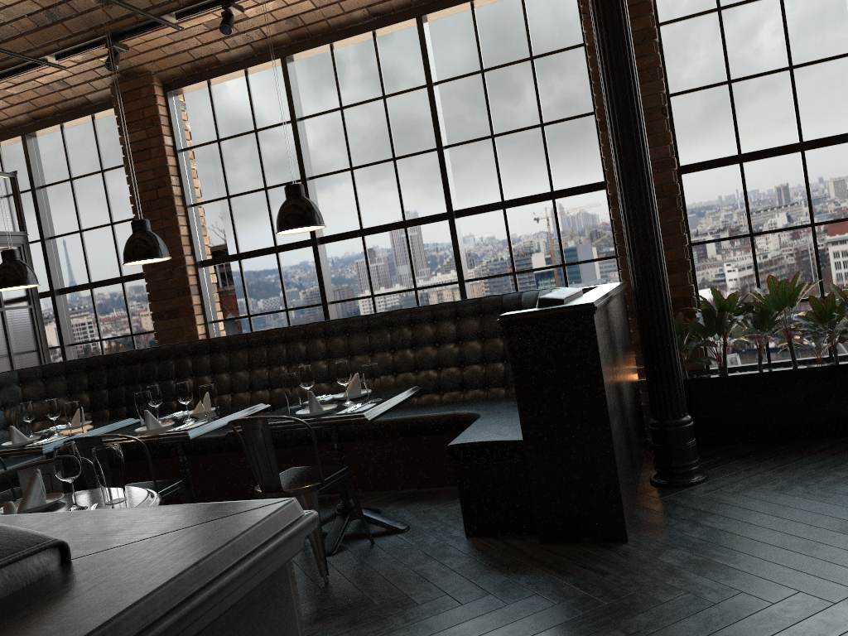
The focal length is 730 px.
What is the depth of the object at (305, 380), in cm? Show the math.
Opposite edges: (303, 363), (306, 392)
True size ~ 17.3 cm
Size in pixels = sqrt((306 - 303)**2 + (392 - 363)**2) = 29 px
Depth = focal length * true size / size in pixels = 730 * 17.3 / 29 = 435.5 cm
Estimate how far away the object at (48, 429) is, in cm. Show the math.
Opposite edges: (33, 433), (67, 426)
True size ~ 24.6 cm
Size in pixels = sqrt((67 - 33)**2 + (433 - 426)**2) = 35 px
Depth = focal length * true size / size in pixels = 730 * 24.6 / 35 = 513.1 cm
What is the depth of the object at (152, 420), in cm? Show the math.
Opposite edges: (144, 411), (173, 425)
True size ~ 19.6 cm
Size in pixels = sqrt((173 - 144)**2 + (425 - 411)**2) = 32 px
Depth = focal length * true size / size in pixels = 730 * 19.6 / 32 = 447.1 cm
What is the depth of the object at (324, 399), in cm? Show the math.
Opposite edges: (316, 398), (334, 397)
True size ~ 11.4 cm
Size in pixels = sqrt((334 - 316)**2 + (398 - 397)**2) = 18 px
Depth = focal length * true size / size in pixels = 730 * 11.4 / 18 = 462.3 cm
